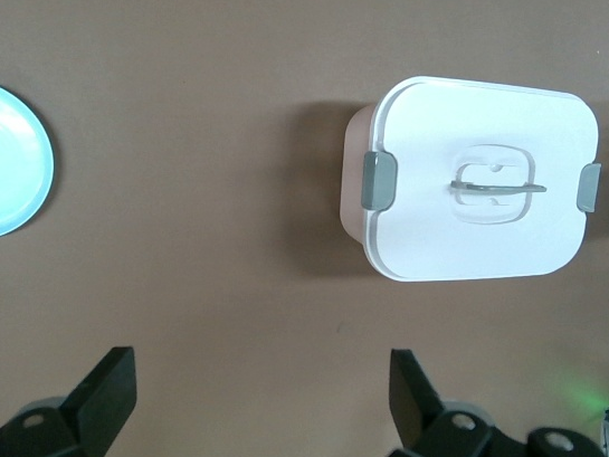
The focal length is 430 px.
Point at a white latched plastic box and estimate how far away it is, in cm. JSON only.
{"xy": [482, 175], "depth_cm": 51.9}
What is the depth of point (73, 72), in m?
0.514
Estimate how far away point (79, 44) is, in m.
0.511
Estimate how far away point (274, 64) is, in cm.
58.0
